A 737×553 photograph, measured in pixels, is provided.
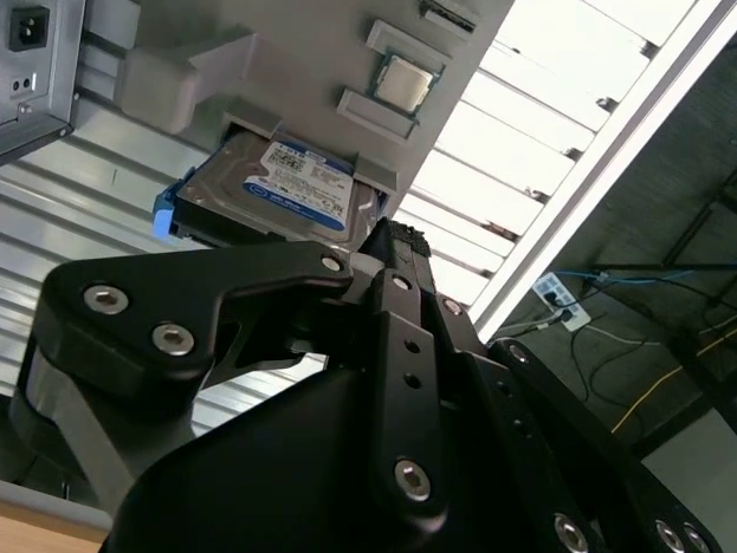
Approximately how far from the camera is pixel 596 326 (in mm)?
1441

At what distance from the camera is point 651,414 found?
5.384ft

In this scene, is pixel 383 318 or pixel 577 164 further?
pixel 577 164

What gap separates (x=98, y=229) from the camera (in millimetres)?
403

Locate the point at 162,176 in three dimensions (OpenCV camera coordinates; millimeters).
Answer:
(-166, -81, 375)

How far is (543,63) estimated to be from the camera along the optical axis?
0.321 meters

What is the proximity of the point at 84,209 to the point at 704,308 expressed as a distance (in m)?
1.575

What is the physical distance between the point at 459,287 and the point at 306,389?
353 millimetres

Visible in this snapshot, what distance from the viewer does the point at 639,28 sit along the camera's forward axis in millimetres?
307

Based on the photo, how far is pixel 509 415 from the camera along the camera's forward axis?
86 mm

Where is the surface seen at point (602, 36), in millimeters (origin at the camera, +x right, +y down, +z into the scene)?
(156, -161, 311)

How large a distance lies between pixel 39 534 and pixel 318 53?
1.544 metres

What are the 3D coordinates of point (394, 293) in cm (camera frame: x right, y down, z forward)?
(0.6, 0.4, 11.4)

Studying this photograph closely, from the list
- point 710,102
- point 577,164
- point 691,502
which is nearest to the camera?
point 577,164

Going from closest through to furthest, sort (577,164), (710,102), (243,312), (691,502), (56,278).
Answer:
(56,278), (243,312), (577,164), (710,102), (691,502)

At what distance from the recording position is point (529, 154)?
35.5cm

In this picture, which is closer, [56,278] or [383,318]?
[56,278]

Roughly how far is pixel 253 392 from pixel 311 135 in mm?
289

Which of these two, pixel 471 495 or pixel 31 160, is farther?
pixel 31 160

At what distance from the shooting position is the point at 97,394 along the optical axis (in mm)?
69

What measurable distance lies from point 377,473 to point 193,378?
0.030 m

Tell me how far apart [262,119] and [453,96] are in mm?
134

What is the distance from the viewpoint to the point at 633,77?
32.3cm
